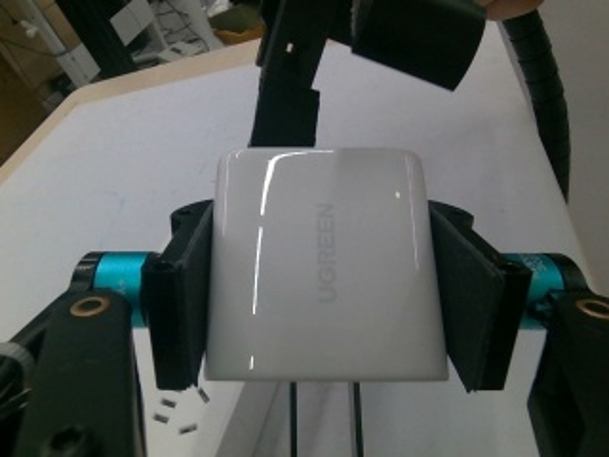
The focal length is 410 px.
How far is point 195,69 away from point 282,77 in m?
0.40

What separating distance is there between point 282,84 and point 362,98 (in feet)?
0.67

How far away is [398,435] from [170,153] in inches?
11.73

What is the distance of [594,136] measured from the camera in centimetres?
113.2

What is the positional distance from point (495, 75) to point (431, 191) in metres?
0.13

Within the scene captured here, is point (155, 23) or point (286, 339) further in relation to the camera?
point (155, 23)

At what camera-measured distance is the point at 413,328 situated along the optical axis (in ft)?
0.24

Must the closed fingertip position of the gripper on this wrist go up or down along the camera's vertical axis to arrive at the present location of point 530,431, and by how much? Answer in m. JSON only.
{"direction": "down", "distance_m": 0.067}

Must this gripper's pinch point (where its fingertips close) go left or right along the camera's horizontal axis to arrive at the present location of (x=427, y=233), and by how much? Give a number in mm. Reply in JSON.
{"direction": "right", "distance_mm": 21}

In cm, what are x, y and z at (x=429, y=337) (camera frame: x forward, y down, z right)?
(7.5, 1.9, 2.2)

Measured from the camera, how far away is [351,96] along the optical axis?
1.139 feet

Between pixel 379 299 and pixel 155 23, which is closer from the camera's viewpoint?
pixel 379 299

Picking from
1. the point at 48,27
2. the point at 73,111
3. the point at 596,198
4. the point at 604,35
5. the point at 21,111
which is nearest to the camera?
the point at 73,111

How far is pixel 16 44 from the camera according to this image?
220.9 cm

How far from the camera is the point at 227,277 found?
76mm

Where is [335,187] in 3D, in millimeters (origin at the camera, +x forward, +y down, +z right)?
(82, -8, 6)

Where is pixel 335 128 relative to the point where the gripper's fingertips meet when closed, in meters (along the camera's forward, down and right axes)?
(0.208, -0.085, 0.021)

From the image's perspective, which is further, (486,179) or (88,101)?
(88,101)

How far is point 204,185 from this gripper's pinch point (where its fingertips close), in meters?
0.22

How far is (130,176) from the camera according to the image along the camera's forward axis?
0.36 metres

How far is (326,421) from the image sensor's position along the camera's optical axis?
176 millimetres

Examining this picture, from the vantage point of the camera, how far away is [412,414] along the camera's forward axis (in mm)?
169

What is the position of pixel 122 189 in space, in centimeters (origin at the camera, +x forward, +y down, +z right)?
(35.0, -3.4, -15.8)

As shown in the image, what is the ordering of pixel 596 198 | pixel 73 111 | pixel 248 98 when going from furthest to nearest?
pixel 596 198 → pixel 73 111 → pixel 248 98

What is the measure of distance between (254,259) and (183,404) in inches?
4.61

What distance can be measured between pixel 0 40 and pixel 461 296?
284.3 centimetres

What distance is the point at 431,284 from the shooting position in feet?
0.26
